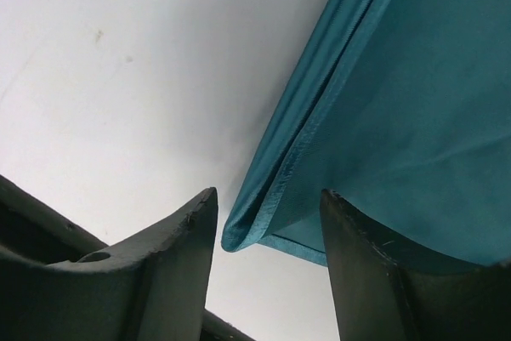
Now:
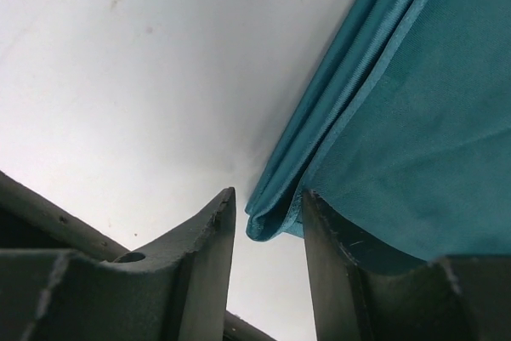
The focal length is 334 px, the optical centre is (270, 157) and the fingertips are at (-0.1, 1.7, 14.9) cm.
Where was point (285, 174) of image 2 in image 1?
[257, 182]
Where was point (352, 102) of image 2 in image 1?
[315, 109]
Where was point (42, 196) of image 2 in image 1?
[49, 205]
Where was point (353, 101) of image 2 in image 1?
[316, 109]
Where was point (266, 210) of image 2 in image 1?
[237, 219]
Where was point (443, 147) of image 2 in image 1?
[417, 163]
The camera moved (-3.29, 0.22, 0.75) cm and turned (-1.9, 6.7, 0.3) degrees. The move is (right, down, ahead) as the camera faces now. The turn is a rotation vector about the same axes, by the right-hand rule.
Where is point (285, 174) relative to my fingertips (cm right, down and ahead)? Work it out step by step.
Match in image 1: (257, 182)
Lens distortion: small
With the camera's turn undone = (257, 182) rotated by (1.9, -6.7, -0.3) degrees = (218, 171)
Parallax in x = 218 − 285 = -67 px
Pixels from centre = 218 − 270 = -52 px
Depth = (focal length × move right − pixels from centre × move ahead) / parallax = (334 × (-3.29) − (-52) × 0.75) / (-67) = (-1098.86 − (-39)) / (-67) = -1059.86 / (-67) = 15.8 cm
Right of the camera = (x − centre x) × depth / focal length = (285 − 270) × 15.8 / 334 = 0.7 cm
Down from the camera = (y − centre y) × depth / focal length = (174 − 157) × 15.8 / 334 = 0.8 cm
From the fingertips = (right, down, depth) − fingertips = (0.7, 0.8, 15.8) − (-0.1, 1.7, 14.9) = (0.8, -0.9, 0.9) cm
Between the fingers? maybe
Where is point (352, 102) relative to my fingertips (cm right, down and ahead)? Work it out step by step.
Match in image 1: (315, 109)
Lens distortion: small
With the camera's turn undone = (315, 109) rotated by (1.9, -6.7, -0.3) degrees = (276, 98)
Parallax in x = 276 − 352 = -76 px
Pixels from centre = 276 − 270 = 6 px
Depth = (focal length × move right − pixels from centre × move ahead) / parallax = (334 × (-3.29) − 6 × 0.75) / (-76) = (-1098.86 − 4.5) / (-76) = -1103.36 / (-76) = 14.5 cm
Right of the camera = (x − centre x) × depth / focal length = (352 − 270) × 14.5 / 334 = 3.6 cm
Down from the camera = (y − centre y) × depth / focal length = (102 − 157) × 14.5 / 334 = -2.4 cm
From the fingertips = (right, down, depth) − fingertips = (3.6, -2.4, 14.5) − (-0.1, 1.7, 14.9) = (3.7, -4.1, -0.4) cm
Between the fingers? no
